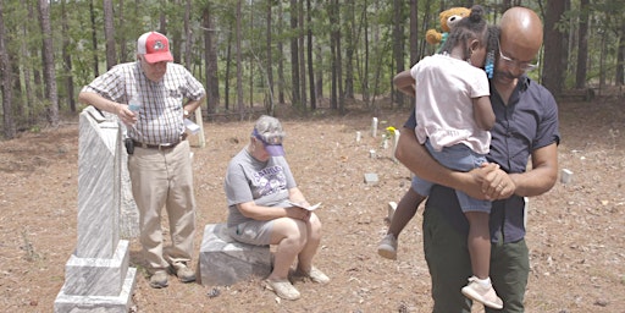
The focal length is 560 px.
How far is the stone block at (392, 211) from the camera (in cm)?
645.7
